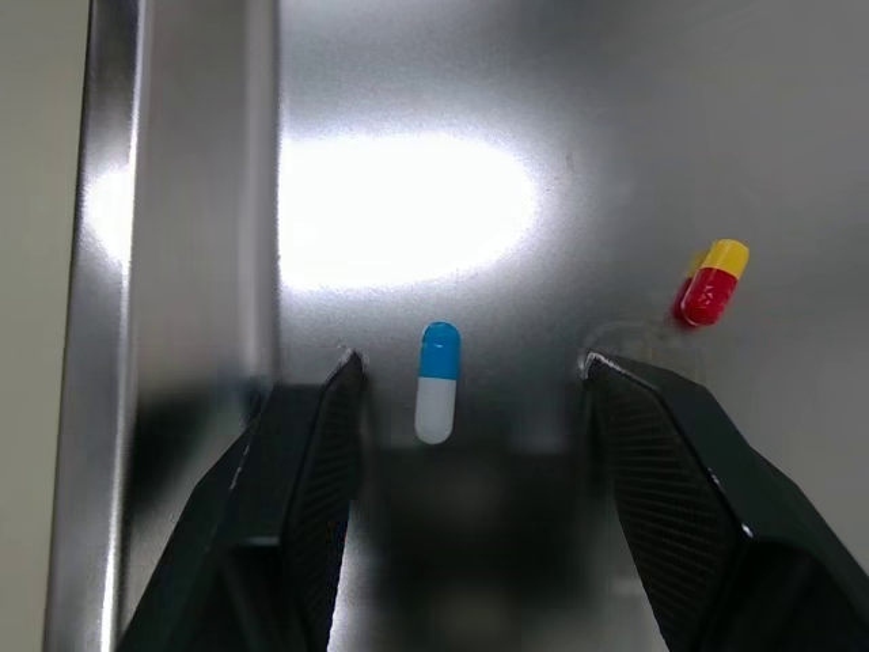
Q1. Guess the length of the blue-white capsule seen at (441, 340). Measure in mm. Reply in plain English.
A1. Approximately 24 millimetres.

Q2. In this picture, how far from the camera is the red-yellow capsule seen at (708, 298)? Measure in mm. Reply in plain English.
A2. That's 104 millimetres.

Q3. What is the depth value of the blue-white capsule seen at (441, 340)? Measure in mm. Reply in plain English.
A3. About 105 millimetres from the camera.

